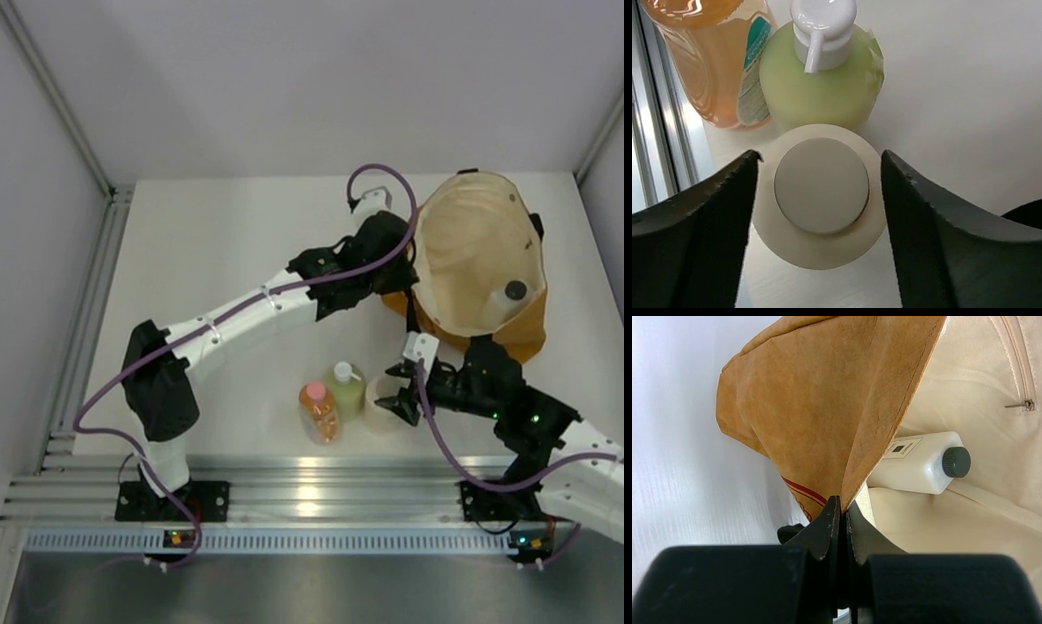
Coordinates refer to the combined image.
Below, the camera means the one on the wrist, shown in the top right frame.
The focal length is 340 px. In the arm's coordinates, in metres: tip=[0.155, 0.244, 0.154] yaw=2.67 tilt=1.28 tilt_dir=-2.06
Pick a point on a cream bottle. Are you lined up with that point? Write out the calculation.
Cream bottle: at (821, 190)
Where the gripper would land if lowered straight down: (818, 157)
Gap right in the picture ≈ 0.001 m
Gap up in the picture ≈ -0.015 m
Picture right, in the arm's axes = (cos(yaw), sin(yaw)) = (cos(2.67), sin(2.67)) = (-0.891, 0.454)
Picture up, in the arm's axes = (-sin(yaw), cos(yaw)) = (-0.454, -0.891)
Move = gap right × picture right + gap up × picture up = 0.001 × (-0.891, 0.454) + (-0.015) × (-0.454, -0.891) = (0.006, 0.014) m
New position = tip + move = (0.155, 0.244) + (0.006, 0.014) = (0.161, 0.258) m
Distance to move = √(0.006² + 0.014²) = 0.015 m
Lined up (within 0.02 m)? 0.015 < 0.02, so yes
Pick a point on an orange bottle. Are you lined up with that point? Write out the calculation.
Orange bottle: at (697, 31)
Where the gripper would land if lowered straight down: (818, 157)
Gap right in the picture ≈ -0.059 m
Gap up in the picture ≈ 0.061 m
Picture right, in the arm's axes = (cos(yaw), sin(yaw)) = (cos(2.67), sin(2.67)) = (-0.891, 0.454)
Picture up, in the arm's axes = (-sin(yaw), cos(yaw)) = (-0.454, -0.891)
Move = gap right × picture right + gap up × picture up = -0.059 × (-0.891, 0.454) + 0.061 × (-0.454, -0.891) = (0.025, -0.081) m
New position = tip + move = (0.155, 0.244) + (0.025, -0.081) = (0.180, 0.163) m
Distance to move = √(0.025² + (-0.081)²) = 0.085 m
Lined up (within 0.02 m)? 0.085 ≥ 0.02, so no
